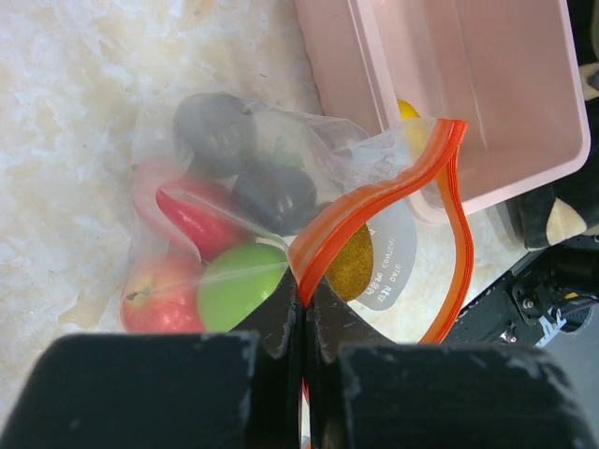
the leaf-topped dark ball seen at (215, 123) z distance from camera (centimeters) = 35.2
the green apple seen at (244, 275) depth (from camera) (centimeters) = 26.3
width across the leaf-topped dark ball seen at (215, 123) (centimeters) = 7.6
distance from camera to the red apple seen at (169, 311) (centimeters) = 26.8
